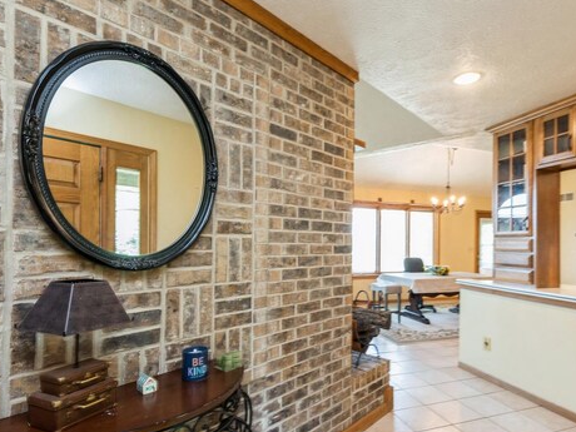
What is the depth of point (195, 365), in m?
1.36
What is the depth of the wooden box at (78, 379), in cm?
98.8
